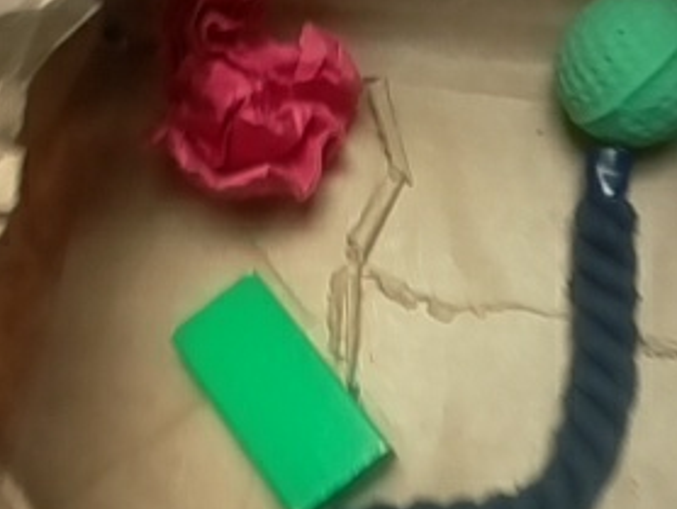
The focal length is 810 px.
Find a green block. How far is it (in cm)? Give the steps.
Location: (281, 395)
Opposite edges: (212, 300), (347, 491)
Size in the image = √((347 − 212)² + (491 − 300)²) = 234 px
True size ≈ 6.0 cm
Depth = focal length × true size / size in the image = 810 × 6.0 / 234 = 20.8 cm
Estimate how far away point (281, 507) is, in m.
0.209
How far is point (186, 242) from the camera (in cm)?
22.8
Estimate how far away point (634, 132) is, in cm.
20.0
